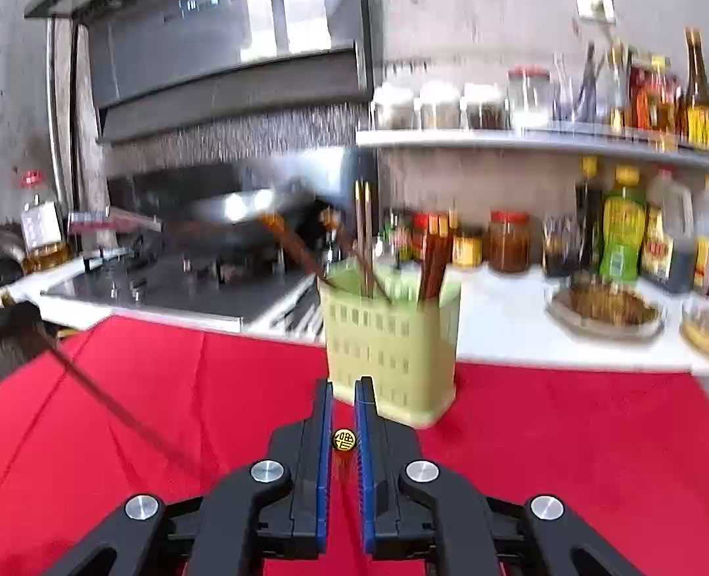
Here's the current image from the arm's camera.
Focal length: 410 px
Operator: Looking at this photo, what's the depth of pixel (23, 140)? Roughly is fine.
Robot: 101 centimeters.
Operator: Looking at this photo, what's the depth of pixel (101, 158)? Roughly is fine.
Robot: 114 centimeters.
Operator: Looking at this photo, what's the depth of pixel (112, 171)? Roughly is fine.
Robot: 114 centimeters.
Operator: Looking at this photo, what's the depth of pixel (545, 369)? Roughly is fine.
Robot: 47 centimeters.
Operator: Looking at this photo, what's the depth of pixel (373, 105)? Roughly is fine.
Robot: 76 centimeters.
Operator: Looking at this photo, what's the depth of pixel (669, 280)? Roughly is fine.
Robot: 64 centimeters.
